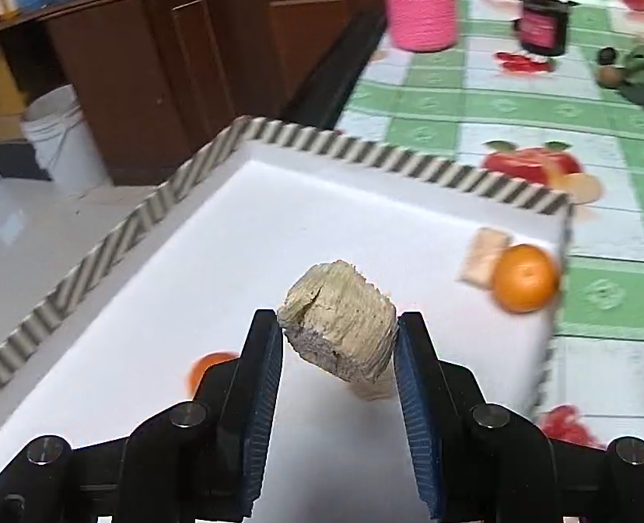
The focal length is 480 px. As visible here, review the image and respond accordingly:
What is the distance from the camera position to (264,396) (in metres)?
0.096

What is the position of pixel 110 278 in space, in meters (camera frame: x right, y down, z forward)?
(-0.115, 0.011, 0.244)

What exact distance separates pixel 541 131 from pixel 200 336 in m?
0.299

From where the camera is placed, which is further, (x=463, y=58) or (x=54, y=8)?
(x=54, y=8)

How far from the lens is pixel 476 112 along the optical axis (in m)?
0.379

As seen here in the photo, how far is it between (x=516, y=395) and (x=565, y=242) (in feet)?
0.286

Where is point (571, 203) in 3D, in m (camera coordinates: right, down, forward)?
(0.140, -0.030, 0.243)

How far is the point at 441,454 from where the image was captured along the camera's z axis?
76mm

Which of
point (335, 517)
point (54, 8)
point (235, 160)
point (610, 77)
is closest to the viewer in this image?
point (335, 517)

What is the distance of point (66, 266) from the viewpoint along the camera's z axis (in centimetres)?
145.9

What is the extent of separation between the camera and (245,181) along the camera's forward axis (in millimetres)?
322

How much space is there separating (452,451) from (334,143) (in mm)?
248

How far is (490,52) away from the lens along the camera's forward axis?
0.464 meters

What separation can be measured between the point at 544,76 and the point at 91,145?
1.682 metres

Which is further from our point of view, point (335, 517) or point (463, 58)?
point (463, 58)

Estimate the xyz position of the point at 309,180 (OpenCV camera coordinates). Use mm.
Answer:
(-8, -54, 318)

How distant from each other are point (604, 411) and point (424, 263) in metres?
0.127

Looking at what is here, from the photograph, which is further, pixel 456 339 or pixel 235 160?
pixel 235 160

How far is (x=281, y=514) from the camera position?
0.574 feet

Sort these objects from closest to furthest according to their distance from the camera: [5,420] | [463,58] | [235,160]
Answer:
[5,420] → [235,160] → [463,58]

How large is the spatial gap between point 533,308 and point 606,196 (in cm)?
13.0

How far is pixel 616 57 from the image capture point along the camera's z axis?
16.17 inches

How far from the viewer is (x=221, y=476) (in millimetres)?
74
